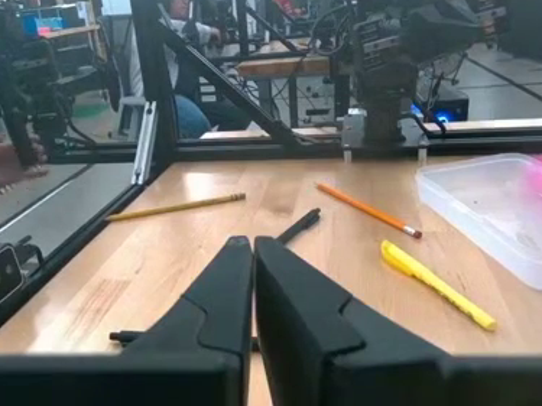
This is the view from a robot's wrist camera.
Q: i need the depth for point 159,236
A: 0.541 metres
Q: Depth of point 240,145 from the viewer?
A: 0.794 metres
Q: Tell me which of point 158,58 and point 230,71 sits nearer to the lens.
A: point 158,58
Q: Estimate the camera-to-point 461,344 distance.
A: 0.354 metres
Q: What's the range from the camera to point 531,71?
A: 4.767 metres
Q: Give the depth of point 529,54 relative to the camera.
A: 4.987 metres
